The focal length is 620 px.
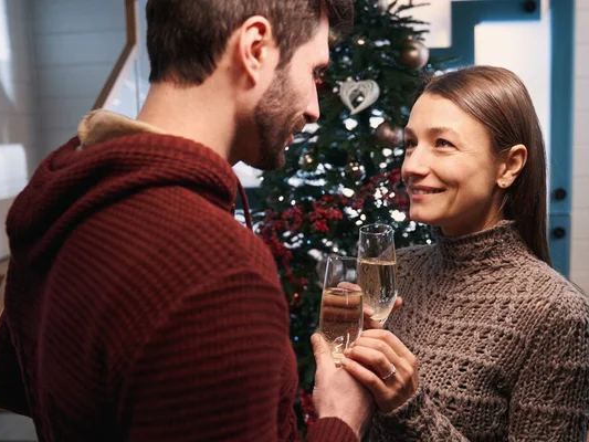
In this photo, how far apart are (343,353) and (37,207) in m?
0.65

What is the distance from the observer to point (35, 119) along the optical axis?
4769mm

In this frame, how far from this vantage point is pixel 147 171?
2.30 ft

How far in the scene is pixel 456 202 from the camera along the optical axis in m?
1.38

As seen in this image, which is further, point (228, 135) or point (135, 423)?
point (228, 135)

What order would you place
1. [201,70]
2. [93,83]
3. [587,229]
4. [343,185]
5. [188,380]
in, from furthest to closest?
[93,83], [587,229], [343,185], [201,70], [188,380]

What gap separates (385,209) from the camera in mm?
2838

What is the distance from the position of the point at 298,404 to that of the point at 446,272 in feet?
5.43

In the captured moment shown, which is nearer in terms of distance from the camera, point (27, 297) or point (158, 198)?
point (158, 198)

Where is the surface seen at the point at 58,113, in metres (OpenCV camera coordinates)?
(-1.83, -0.84, 4.82)

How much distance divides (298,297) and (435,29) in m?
2.07

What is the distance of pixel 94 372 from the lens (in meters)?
0.66

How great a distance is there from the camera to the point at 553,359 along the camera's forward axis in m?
1.22

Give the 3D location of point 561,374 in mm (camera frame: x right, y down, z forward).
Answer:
(528, 302, 1213)

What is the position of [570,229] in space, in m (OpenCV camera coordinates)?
(1.73, 0.05, 3.86)

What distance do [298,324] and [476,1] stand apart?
2362mm

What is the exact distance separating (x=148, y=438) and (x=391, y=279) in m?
0.75

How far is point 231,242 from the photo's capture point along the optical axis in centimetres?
67

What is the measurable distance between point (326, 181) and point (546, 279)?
1.66 meters

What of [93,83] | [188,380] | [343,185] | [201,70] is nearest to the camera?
[188,380]

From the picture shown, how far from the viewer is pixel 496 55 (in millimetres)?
3847

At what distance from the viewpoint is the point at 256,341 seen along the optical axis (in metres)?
0.66

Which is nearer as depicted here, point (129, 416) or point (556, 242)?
point (129, 416)
